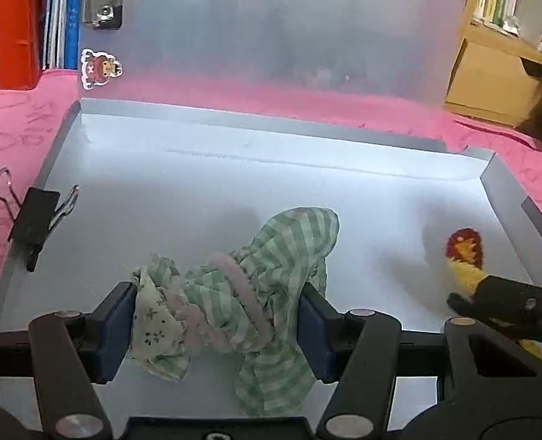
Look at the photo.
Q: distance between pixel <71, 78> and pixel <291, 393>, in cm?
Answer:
30.6cm
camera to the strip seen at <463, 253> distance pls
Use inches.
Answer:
9.5in
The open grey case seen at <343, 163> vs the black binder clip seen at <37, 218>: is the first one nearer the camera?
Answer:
no
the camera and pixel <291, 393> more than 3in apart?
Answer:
yes
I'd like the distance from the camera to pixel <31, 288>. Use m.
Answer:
0.179m
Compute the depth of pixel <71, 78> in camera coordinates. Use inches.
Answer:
13.3in
